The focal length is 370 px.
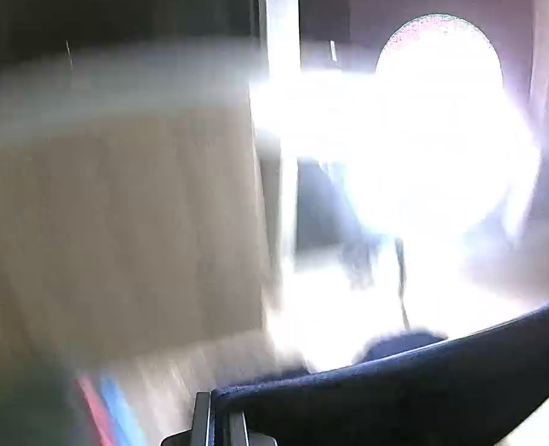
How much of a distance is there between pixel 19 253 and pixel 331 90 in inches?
21.56

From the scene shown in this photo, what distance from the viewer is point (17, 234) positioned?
409 millimetres

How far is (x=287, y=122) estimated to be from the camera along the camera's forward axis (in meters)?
0.601

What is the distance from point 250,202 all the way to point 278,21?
11.46 inches

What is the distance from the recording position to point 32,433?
0.861 ft

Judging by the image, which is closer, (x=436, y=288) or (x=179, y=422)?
(x=179, y=422)

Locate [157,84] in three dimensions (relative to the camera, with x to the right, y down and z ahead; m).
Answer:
(-0.152, -0.198, 0.473)

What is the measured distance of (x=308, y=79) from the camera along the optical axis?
58.4 centimetres

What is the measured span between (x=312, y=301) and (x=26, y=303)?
0.530m

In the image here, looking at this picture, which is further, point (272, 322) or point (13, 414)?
point (272, 322)

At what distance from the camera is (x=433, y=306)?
0.750 meters

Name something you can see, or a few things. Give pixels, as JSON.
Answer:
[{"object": "dark navy garment", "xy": [437, 391]}]

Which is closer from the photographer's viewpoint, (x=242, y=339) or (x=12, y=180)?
(x=12, y=180)

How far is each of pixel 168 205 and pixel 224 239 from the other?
103 mm

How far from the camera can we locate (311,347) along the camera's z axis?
2.050 ft

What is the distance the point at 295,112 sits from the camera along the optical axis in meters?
0.600

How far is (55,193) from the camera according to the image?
1.399 feet

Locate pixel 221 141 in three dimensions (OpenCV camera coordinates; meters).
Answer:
(-0.072, -0.117, 0.520)
